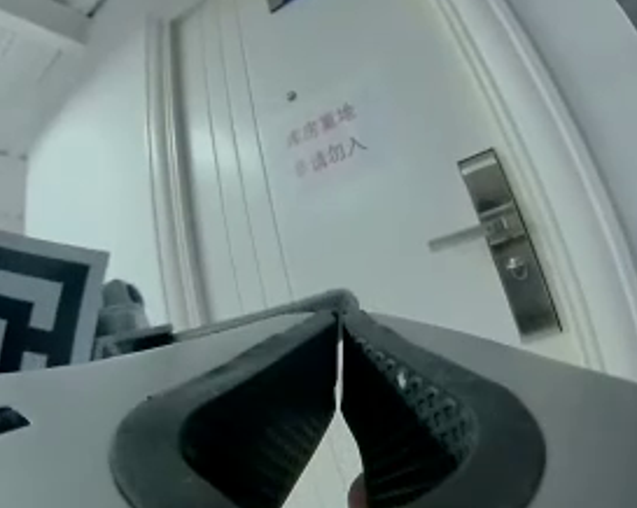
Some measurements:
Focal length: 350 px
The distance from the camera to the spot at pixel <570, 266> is 0.482 meters.
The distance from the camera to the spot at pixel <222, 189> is 0.897 meters.
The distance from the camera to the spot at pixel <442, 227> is 0.619 meters.
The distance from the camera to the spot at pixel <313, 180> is 0.753 meters.
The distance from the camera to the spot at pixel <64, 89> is 1.486 meters.
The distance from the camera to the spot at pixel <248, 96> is 0.847 meters.
